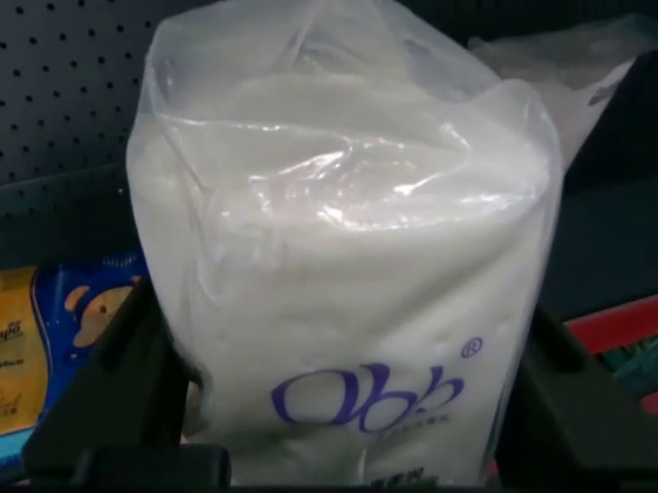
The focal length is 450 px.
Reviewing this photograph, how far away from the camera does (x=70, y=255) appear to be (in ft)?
1.22

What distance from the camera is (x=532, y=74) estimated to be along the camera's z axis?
15.51 inches

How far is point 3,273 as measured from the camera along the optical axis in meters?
0.32

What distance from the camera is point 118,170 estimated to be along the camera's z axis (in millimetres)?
413

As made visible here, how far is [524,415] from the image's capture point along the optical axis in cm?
9.5

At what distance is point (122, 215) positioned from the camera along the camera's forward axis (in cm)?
40.6

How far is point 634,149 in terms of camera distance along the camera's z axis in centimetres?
58.7

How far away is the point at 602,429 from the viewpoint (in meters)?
0.08
